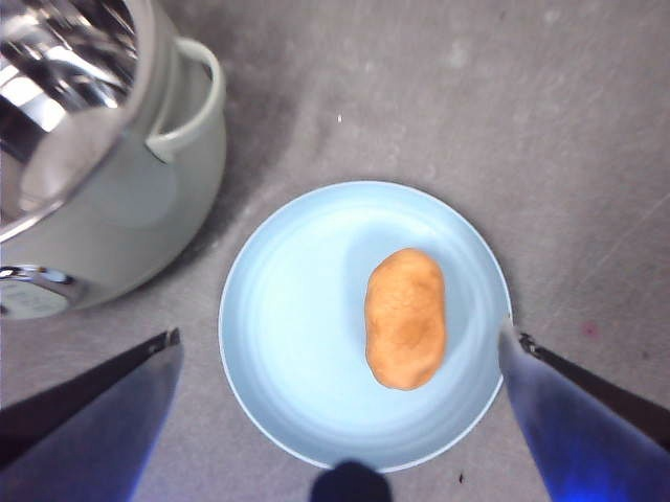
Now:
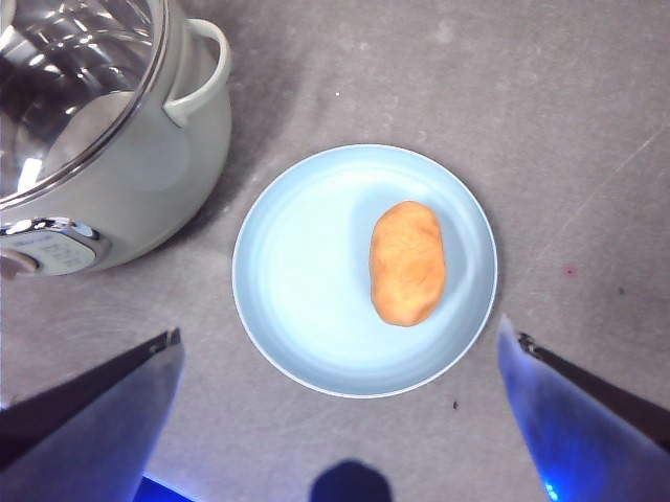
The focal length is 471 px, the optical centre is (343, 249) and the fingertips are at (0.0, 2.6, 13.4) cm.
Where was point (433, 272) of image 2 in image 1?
[430, 333]
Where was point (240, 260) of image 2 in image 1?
[228, 307]
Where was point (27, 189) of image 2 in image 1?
out of view
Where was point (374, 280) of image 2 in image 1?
[367, 339]
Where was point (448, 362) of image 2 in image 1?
[455, 434]
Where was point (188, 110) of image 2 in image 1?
[175, 146]
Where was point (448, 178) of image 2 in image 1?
[457, 221]
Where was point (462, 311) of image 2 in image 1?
[469, 374]
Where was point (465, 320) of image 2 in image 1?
[473, 386]
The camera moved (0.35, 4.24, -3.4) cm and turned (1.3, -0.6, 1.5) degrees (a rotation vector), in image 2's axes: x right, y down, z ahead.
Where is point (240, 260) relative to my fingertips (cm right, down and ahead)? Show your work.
Same point in image 1: (228, 307)
Lens distortion: small
With the camera's turn undone = (228, 307) rotated by (-1.3, 0.6, -1.5) degrees = (235, 321)
Disparity in y = 321 − 260 = 61 px
Pixels from centre = 321 − 249 = 72 px
Depth = (focal length × move down − pixels from centre × move ahead) ÷ disparity = (471 × 4.24 − 72 × (-3.4)) ÷ 61 = (1997.04 − (-244.8)) ÷ 61 = 2241.84 ÷ 61 = 36.8 cm
Right of the camera = (x − centre x) × depth ÷ focal length = (240 − 343) × 36.8 ÷ 471 = -8.0 cm
Down from the camera = (y − centre y) × depth ÷ focal length = (260 − 249) × 36.8 ÷ 471 = 0.9 cm
Offset = (right, down, depth) − fingertips = (-8.0, 0.9, 36.8) − (0.0, 2.6, 13.4) = (-8.0, -1.7, 23.4) cm
Would closing now pinch that exact spot? no
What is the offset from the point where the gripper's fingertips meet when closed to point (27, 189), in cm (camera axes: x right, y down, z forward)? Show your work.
Same point in image 1: out of view, so can't triangulate
Depth ≈ 28.3 cm
Right of the camera ≈ -18.8 cm
Down from the camera ≈ -3.6 cm
Offset = (right, down, depth) − fingertips = (-18.8, -3.6, 28.3) − (0.0, 2.6, 13.4) = (-18.8, -6.2, 14.9) cm
Would closing now pinch that exact spot? no
